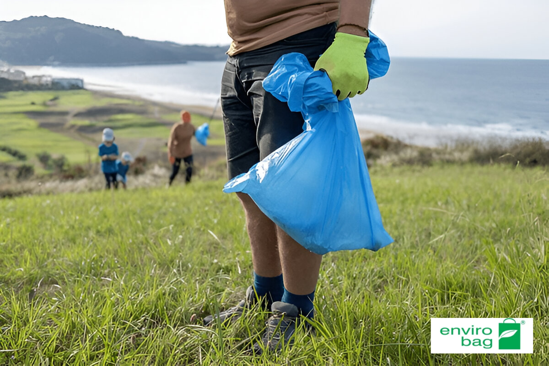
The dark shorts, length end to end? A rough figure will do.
0.6 m

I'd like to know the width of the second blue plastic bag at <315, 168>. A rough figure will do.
0.4 m

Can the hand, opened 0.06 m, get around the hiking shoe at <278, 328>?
nope

